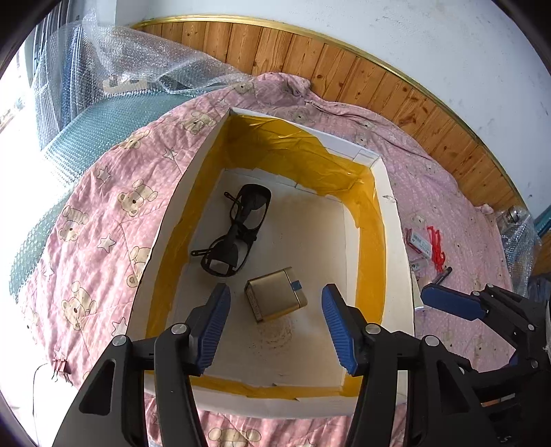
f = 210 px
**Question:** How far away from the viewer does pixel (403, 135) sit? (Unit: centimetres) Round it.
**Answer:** Depth: 52 cm.

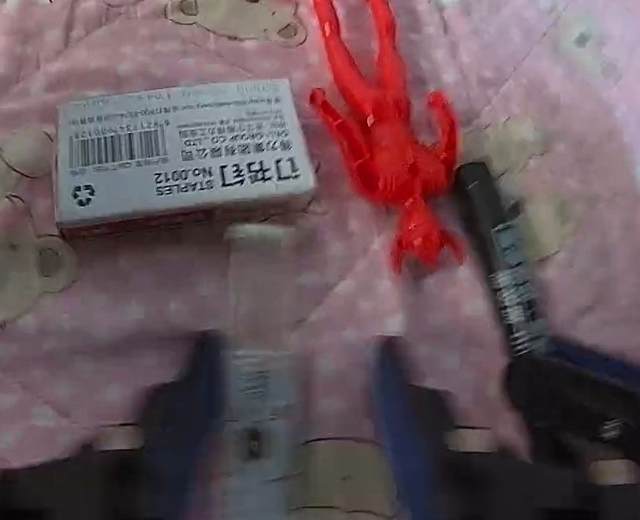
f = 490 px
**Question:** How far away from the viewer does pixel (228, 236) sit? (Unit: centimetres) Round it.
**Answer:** Depth: 14 cm.

